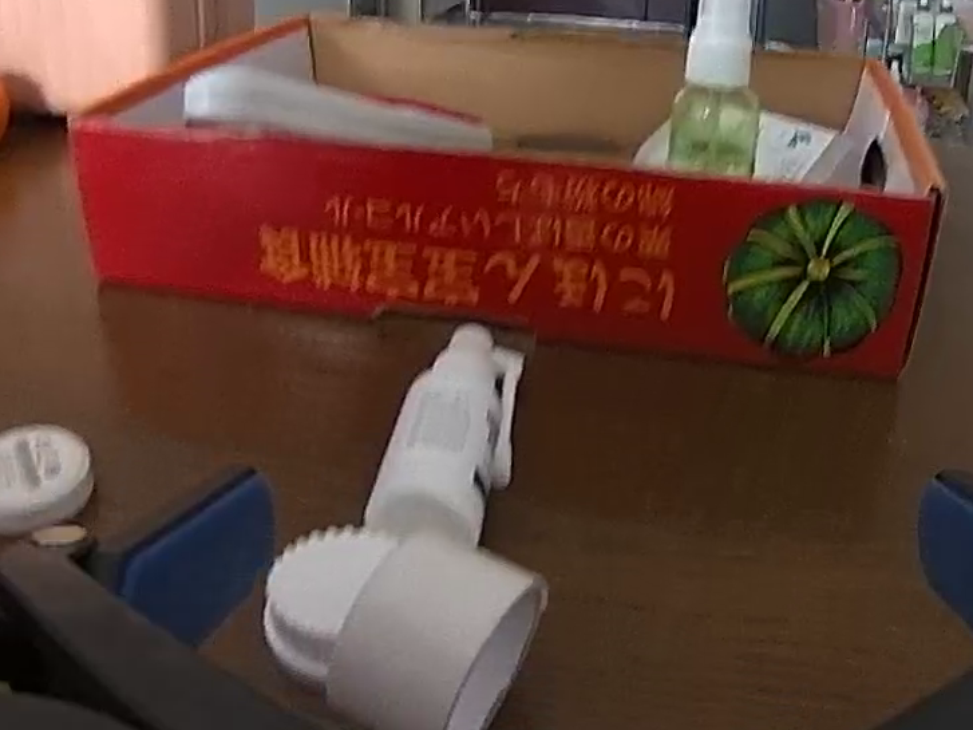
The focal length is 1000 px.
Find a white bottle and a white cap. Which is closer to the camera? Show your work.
White bottle: at (451, 442), depth ≈ 24.8 cm
White cap: at (411, 643), depth ≈ 16.6 cm
Comparison: 16.6 < 24.8
Answer: white cap
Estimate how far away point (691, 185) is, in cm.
31.5
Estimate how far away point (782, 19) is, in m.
2.986
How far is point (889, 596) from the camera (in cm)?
23.5
